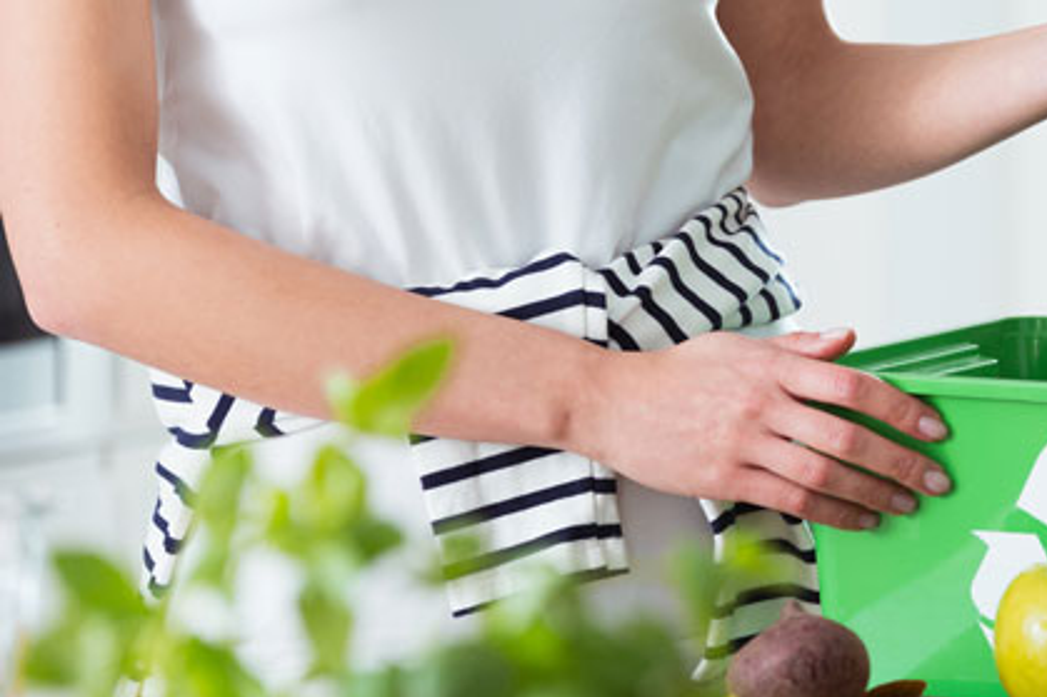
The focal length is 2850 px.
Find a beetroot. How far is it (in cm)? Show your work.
Location: (800, 670)
Edges: (728, 673), (868, 668)
Apparent size = sqrt((868 - 728)**2 + (673 - 668)**2) = 140 px
Physical size ~ 6.9 cm
Distance = focal length * physical size / apparent size = 2850 * 6.9 / 140 = 140.5 cm
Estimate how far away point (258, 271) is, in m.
1.549
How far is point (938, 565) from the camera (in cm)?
155.3
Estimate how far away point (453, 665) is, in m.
0.894
